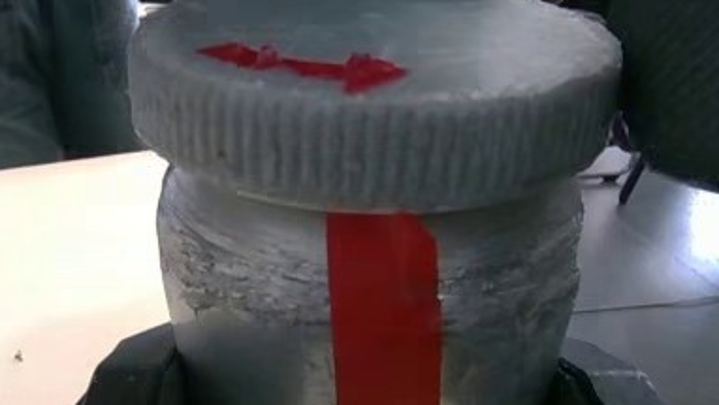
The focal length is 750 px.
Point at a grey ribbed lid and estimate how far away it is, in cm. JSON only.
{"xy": [499, 106], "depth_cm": 5.7}
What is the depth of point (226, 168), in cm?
6.1
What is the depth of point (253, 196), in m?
0.062
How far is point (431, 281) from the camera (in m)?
0.063
